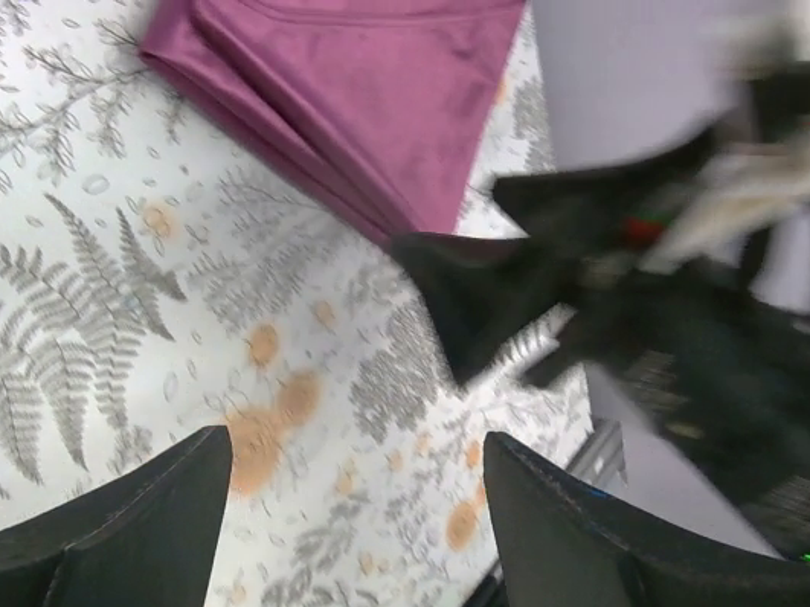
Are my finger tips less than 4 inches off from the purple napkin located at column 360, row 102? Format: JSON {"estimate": false}
